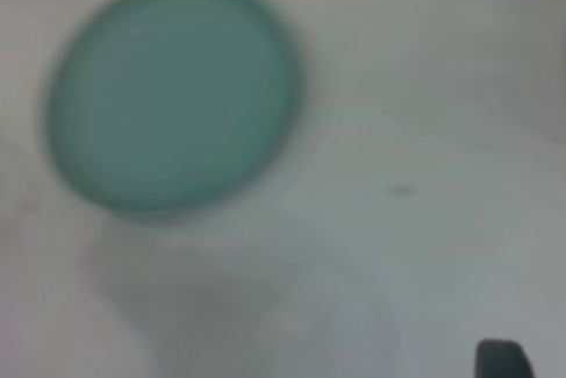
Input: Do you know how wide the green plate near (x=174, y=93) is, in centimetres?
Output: ~19.7cm
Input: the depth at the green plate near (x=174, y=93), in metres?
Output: ~0.542m
